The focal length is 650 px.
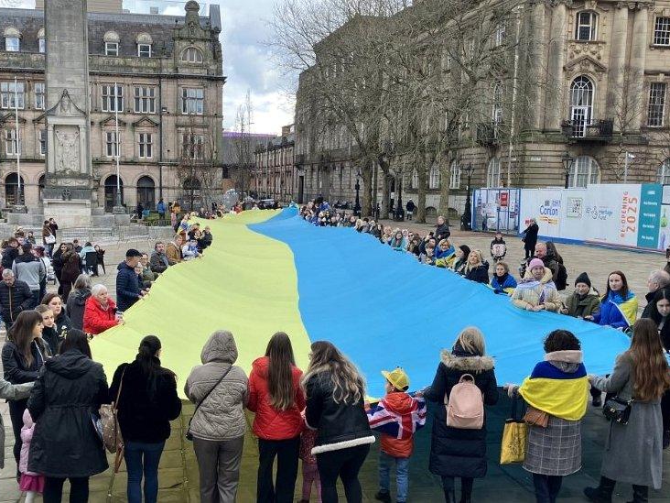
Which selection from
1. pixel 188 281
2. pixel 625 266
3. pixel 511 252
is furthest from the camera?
pixel 511 252

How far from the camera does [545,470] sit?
574 cm

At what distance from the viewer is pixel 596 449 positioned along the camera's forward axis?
7.50 metres

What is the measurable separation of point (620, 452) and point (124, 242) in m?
29.2

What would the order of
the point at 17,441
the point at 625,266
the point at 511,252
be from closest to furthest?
the point at 17,441, the point at 625,266, the point at 511,252

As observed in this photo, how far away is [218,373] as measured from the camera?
520 cm

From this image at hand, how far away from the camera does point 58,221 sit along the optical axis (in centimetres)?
3214

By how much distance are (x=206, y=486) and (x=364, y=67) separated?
3143 cm

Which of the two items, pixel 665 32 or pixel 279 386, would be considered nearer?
pixel 279 386

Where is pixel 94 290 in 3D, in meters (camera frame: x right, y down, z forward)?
(-3.06, 0.50, 8.26)

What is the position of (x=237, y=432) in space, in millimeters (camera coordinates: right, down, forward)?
(-789, 1466, 5278)

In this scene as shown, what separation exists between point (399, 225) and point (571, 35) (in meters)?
17.1

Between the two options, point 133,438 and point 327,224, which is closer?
point 133,438

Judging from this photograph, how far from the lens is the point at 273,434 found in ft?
17.6

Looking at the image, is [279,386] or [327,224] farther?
[327,224]

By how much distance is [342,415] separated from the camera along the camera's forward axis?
5147 mm

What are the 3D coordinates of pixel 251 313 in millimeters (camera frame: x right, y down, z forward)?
(-1299, 964, 10117)

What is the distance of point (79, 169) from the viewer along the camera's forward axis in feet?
106

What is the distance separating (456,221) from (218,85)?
86.5 feet

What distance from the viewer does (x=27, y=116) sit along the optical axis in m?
58.3

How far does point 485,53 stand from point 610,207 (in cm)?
1188

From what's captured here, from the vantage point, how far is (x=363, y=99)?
3601 centimetres

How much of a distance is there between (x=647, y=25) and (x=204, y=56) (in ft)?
119
